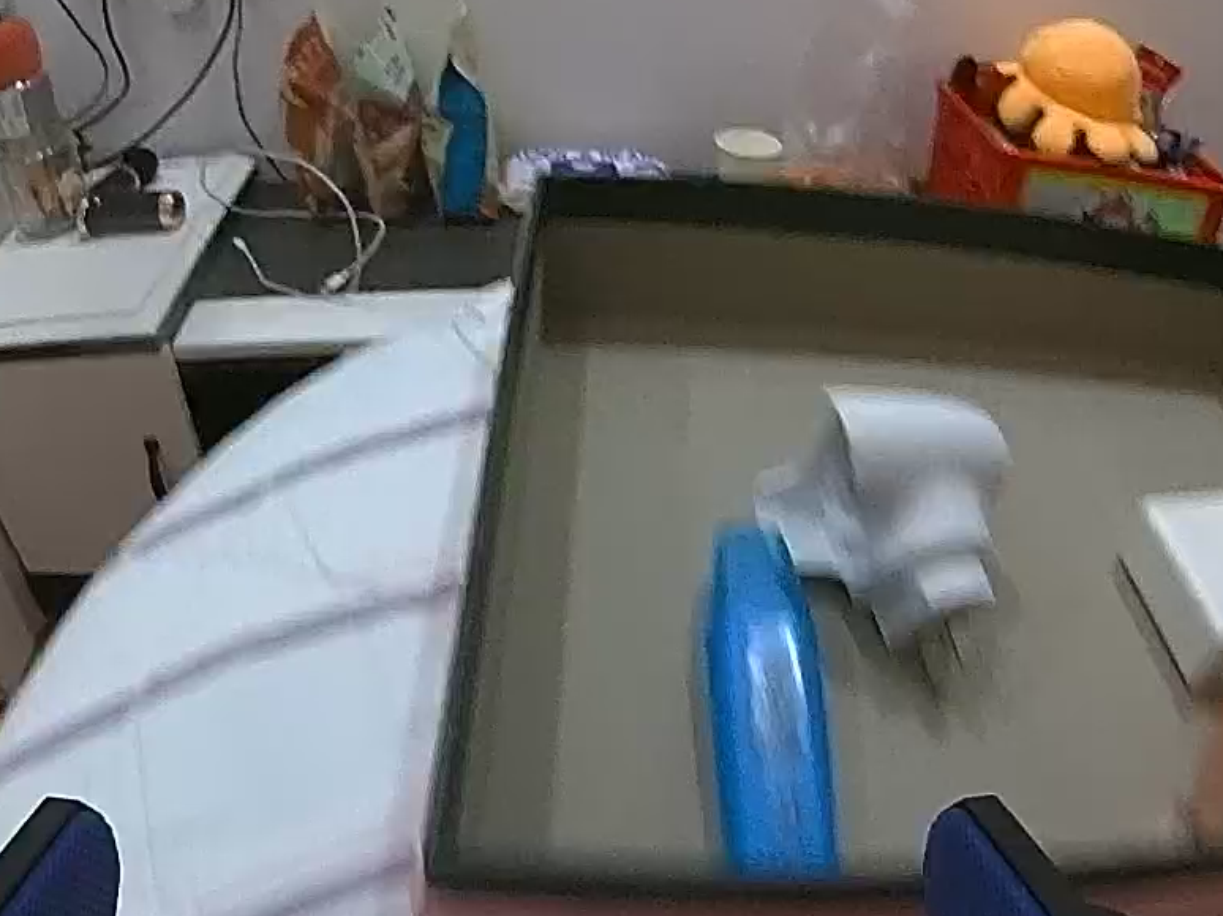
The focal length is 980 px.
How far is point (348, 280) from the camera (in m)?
0.967
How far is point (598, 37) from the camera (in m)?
1.021
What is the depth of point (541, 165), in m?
1.092
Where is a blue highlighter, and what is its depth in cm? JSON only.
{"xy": [759, 635], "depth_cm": 21.6}
